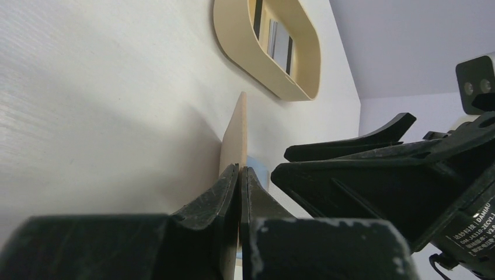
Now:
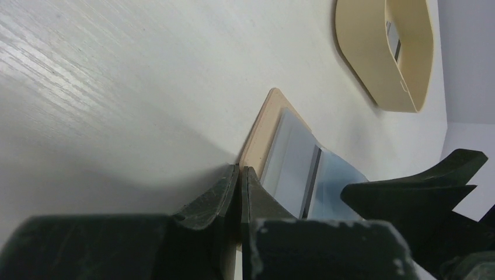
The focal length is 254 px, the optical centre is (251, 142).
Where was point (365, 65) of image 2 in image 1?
[250, 65]
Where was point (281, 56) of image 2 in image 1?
[156, 70]
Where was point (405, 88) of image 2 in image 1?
[292, 81]
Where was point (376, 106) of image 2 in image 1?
[278, 98]
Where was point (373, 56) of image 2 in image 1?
[253, 57]
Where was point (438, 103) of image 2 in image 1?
[346, 85]
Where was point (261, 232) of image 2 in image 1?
on the gripper
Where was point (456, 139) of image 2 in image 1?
[369, 113]
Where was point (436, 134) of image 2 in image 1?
[350, 112]
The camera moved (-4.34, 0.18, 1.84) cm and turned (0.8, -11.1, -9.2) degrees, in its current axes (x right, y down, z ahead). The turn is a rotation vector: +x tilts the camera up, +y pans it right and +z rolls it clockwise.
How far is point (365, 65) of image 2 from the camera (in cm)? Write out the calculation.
In image 1: (250, 65)
Lens distortion: small
With the camera's turn undone = (250, 65) rotated by (-0.8, 11.1, 9.2) degrees = (312, 72)
Shift in x = 312 - 365 = -53 px
Pixels from centre = 312 - 251 = 61 px
Depth = (focal length * move right - pixels from centre * move ahead) / shift = (254 * (-4.34) - 61 * 1.84) / (-53) = (-1102.36 - 112.24) / (-53) = -1214.6 / (-53) = 22.9 cm
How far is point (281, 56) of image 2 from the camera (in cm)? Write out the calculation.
In image 1: (156, 70)
Lens distortion: small
With the camera's turn undone = (156, 70) rotated by (-0.8, 11.1, 9.2) degrees = (221, 67)
Shift in x = 221 - 281 = -60 px
Pixels from centre = 221 - 251 = -30 px
Depth = (focal length * move right - pixels from centre * move ahead) / shift = (254 * (-4.34) - (-30) * 1.84) / (-60) = (-1102.36 - (-55.2)) / (-60) = -1047.16 / (-60) = 17.5 cm
